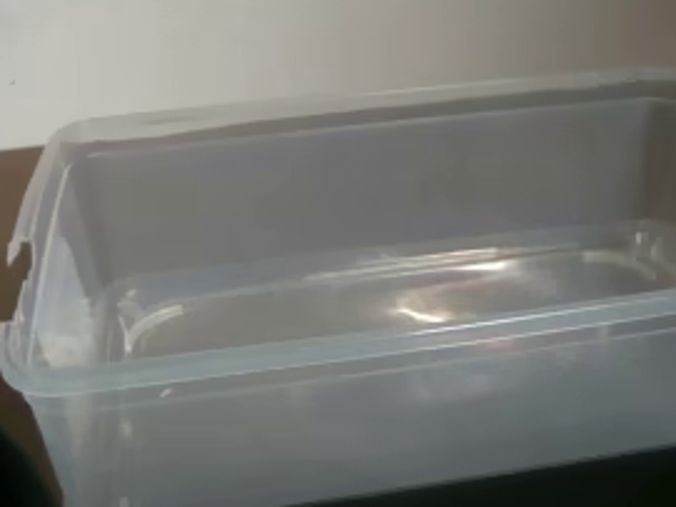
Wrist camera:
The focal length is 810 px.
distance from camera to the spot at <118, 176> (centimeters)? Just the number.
37.4
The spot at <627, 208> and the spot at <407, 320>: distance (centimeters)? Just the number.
14.4
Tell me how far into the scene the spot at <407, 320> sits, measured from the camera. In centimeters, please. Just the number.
41.0
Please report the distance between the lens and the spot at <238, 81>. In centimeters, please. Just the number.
60.8
